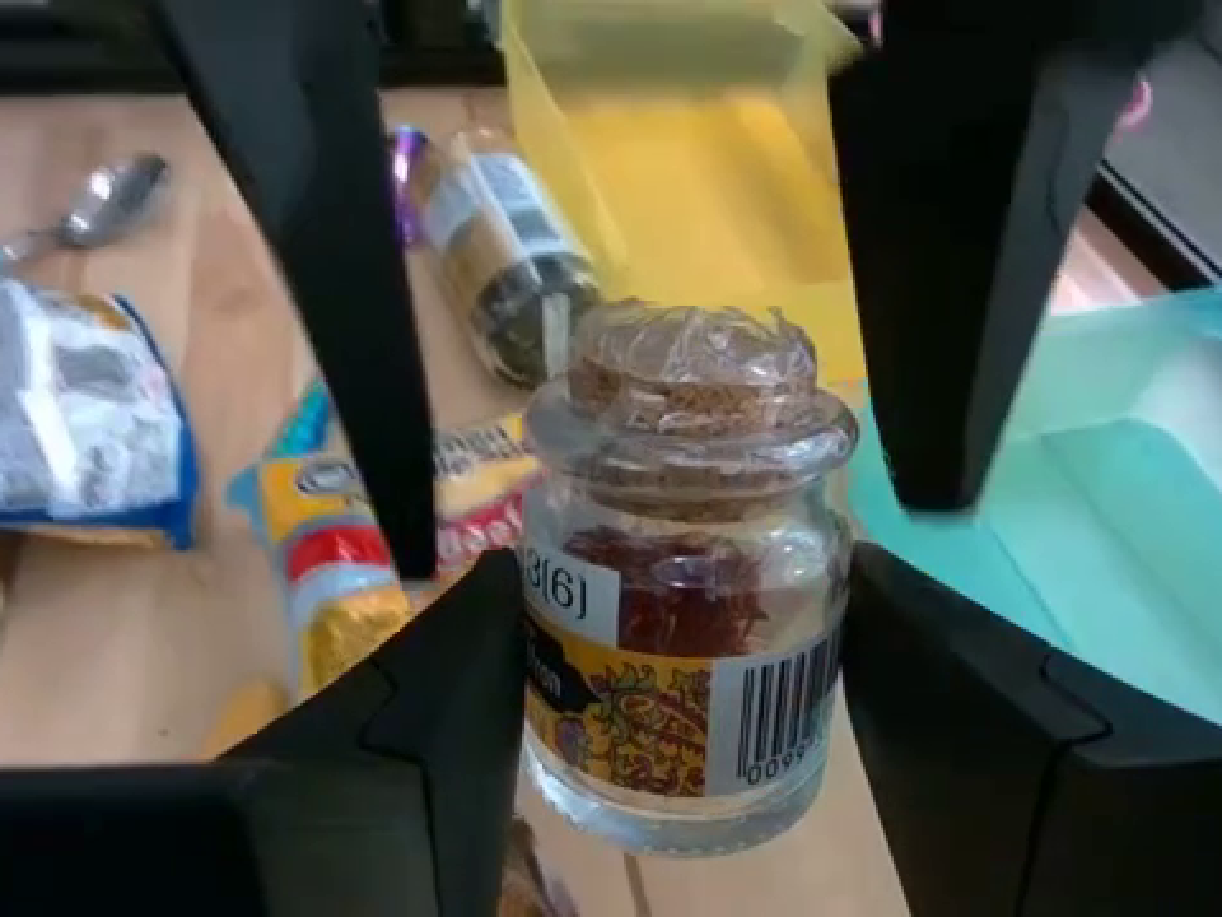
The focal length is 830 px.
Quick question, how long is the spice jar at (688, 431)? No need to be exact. 6 centimetres
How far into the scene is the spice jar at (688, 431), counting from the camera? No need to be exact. 9 centimetres
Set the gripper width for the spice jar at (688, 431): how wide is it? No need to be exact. 4 centimetres
